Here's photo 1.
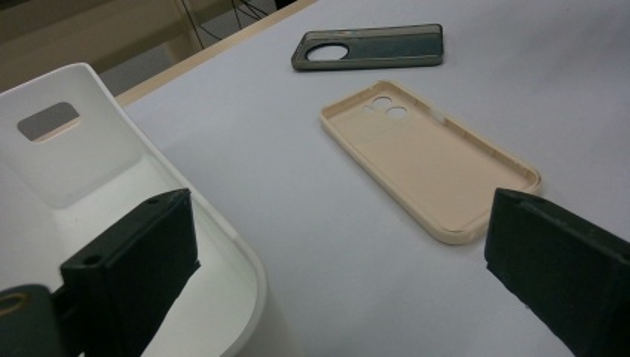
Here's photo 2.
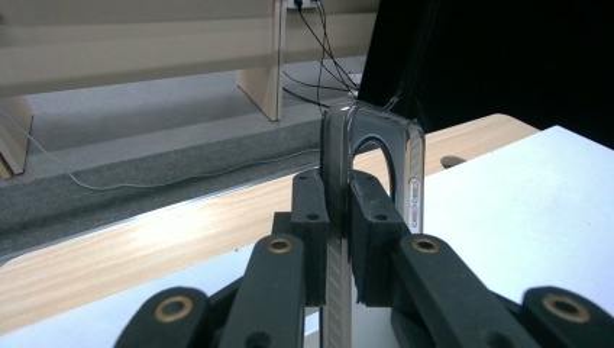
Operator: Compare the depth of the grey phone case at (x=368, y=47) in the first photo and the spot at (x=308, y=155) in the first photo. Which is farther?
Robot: The grey phone case at (x=368, y=47) in the first photo.
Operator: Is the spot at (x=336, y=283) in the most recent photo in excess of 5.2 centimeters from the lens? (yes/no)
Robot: Yes.
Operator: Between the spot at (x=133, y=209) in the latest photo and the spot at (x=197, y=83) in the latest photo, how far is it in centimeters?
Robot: Approximately 115.1 centimeters.
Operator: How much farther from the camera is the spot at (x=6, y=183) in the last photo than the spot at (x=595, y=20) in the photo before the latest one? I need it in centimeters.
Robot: 92.5 centimeters.
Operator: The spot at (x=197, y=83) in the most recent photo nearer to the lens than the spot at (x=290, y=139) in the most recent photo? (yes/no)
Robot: No.
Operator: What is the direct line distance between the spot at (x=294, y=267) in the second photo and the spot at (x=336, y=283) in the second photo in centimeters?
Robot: Approximately 4.1 centimeters.
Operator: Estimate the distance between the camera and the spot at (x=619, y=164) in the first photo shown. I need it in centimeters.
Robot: Approximately 21.4 centimeters.
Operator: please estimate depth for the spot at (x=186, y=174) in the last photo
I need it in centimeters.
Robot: Approximately 138.4 centimeters.
